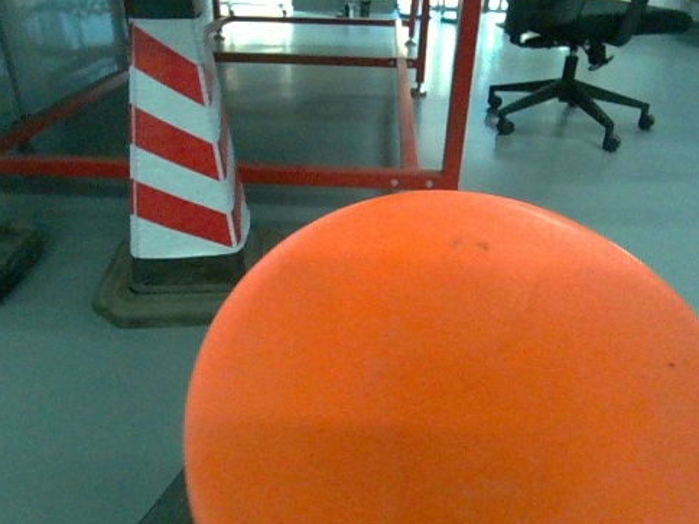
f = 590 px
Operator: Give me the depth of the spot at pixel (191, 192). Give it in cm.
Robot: 106.2 centimeters
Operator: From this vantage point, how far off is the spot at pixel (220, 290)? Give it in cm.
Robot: 113.6 centimeters
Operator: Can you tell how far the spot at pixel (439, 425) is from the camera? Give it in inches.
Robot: 2.7 inches
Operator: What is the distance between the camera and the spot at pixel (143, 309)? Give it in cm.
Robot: 108.5 centimeters
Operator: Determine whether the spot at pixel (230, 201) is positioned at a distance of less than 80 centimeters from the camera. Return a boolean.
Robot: False
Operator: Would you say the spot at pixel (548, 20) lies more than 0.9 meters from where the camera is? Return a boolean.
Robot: True
